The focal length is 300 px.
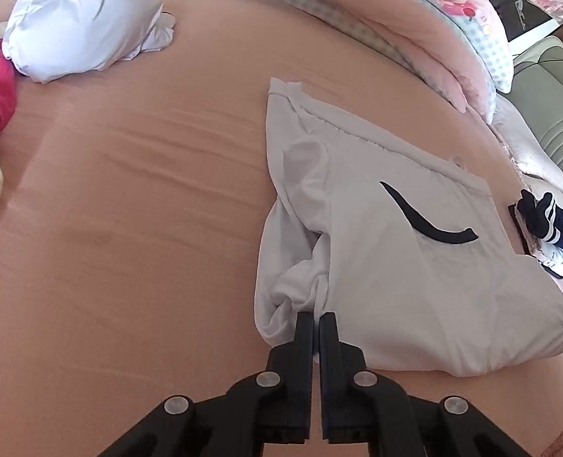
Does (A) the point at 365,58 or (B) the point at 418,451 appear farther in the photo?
(A) the point at 365,58

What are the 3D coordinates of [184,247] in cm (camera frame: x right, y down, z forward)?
(-6.1, 1.1, 17.8)

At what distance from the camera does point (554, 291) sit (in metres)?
0.23

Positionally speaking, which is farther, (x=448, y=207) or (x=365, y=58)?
(x=365, y=58)

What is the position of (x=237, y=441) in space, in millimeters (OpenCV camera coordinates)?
(-11, 46, 52)

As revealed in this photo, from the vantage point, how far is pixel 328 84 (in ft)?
1.27

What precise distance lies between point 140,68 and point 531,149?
3.613 feet

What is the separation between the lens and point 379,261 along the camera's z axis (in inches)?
7.25

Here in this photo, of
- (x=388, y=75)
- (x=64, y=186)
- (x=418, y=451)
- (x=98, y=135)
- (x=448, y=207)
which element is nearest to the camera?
(x=418, y=451)

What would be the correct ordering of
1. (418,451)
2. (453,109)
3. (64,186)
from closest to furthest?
(418,451)
(64,186)
(453,109)

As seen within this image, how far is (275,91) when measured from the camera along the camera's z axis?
0.30 meters

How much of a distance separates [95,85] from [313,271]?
0.27m

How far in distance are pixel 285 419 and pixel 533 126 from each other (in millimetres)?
1488

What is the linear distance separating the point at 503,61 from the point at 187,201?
89.4 cm

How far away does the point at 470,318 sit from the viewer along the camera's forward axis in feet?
0.69

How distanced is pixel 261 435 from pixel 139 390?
3.80 inches

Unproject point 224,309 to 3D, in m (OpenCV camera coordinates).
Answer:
(-0.034, 0.047, 0.166)

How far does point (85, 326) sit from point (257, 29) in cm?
49.3

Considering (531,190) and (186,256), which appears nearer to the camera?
(186,256)

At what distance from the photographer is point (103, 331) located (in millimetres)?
131

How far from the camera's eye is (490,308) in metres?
0.23

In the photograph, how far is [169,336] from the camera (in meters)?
0.14

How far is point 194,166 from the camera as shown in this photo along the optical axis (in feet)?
0.71
